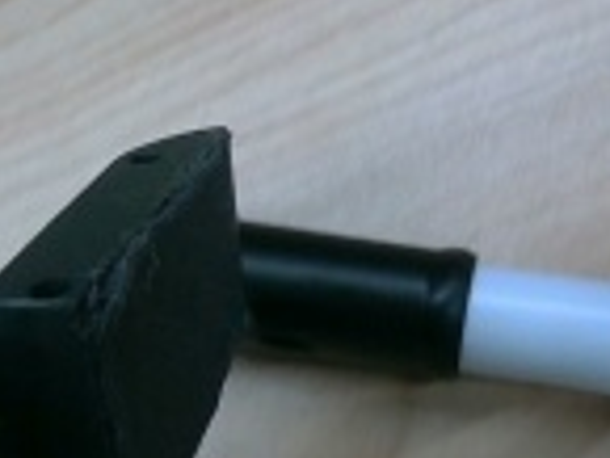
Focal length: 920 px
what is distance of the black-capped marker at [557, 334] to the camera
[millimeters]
Close to 113 millimeters.
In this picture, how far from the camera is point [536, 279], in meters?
It's about 0.117 meters away.
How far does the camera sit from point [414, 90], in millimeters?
The depth is 141 millimeters.
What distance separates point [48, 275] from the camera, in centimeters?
Around 7.8 centimeters.
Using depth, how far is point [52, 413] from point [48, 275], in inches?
~0.4 inches
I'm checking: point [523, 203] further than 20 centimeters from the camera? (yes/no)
no
